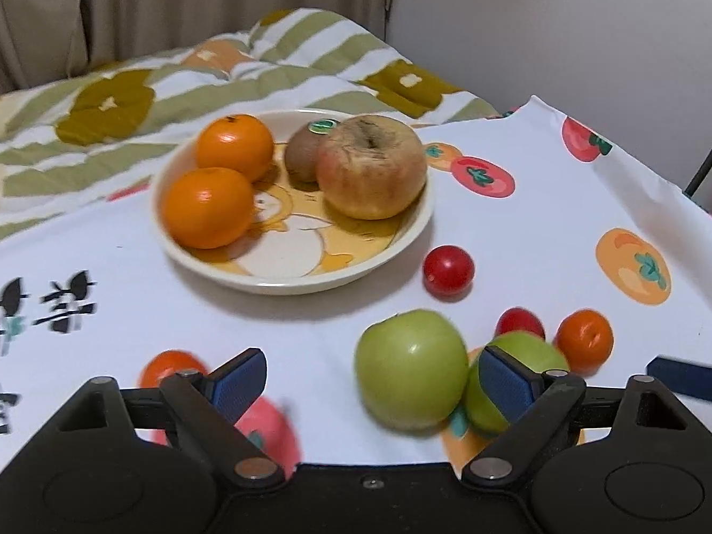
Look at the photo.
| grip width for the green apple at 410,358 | 4.9 centimeters |
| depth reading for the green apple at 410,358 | 16.4 centimeters |
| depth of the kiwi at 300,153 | 27.8 centimeters |
